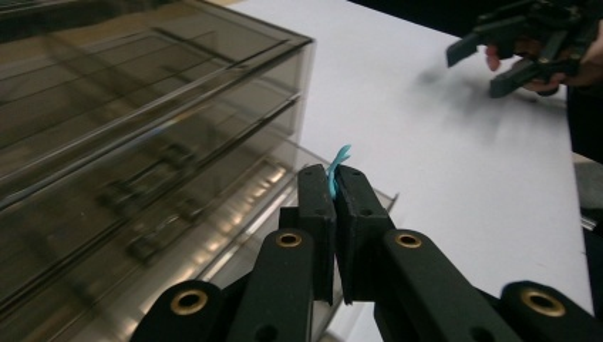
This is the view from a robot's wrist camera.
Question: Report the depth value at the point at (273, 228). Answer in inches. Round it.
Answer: Roughly 8 inches.

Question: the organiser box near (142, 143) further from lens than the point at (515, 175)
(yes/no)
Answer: No.

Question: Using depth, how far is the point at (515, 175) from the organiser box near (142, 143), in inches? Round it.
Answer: Roughly 12 inches.

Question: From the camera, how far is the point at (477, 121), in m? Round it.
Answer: Roughly 0.35 metres.

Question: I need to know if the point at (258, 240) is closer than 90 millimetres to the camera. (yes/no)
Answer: No.

